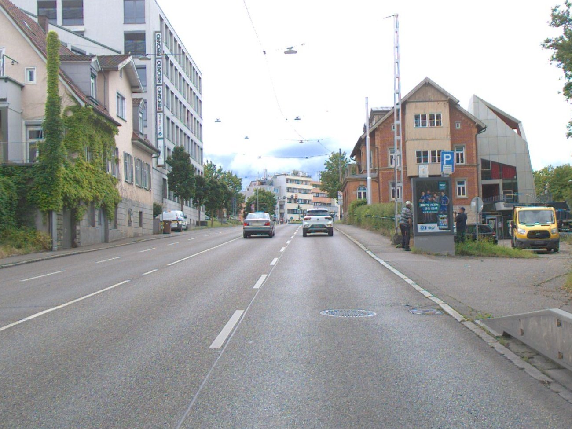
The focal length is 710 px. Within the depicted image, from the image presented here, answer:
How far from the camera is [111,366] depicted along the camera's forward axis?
7.17 meters

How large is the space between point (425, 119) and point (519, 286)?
6036 cm

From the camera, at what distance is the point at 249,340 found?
845cm

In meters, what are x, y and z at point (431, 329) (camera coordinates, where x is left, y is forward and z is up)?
(-1.89, 9.18, -1.43)

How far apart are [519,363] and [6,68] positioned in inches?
1390

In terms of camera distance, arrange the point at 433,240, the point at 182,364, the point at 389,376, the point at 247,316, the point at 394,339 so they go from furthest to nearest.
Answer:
1. the point at 433,240
2. the point at 247,316
3. the point at 394,339
4. the point at 182,364
5. the point at 389,376

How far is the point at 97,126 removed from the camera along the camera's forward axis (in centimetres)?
3983

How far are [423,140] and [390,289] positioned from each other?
5900 cm

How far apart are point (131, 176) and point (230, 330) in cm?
3939

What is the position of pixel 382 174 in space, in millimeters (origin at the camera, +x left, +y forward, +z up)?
(-9844, 72325, 3853)

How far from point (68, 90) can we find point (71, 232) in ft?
23.0

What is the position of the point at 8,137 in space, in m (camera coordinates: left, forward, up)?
(13.43, 35.23, 3.57)

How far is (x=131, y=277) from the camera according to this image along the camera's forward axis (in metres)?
16.8

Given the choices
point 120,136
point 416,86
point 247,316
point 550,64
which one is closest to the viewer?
point 247,316

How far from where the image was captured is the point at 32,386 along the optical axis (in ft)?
20.8

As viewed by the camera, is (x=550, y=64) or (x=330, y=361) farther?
(x=550, y=64)

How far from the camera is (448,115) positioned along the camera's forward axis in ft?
233

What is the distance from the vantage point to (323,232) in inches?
1611

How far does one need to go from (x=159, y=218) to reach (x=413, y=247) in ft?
111

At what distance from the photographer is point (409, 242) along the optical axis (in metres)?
25.5

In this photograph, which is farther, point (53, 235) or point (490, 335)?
point (53, 235)

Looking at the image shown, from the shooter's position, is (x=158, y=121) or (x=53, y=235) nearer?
(x=53, y=235)

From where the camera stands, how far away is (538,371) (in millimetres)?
6867
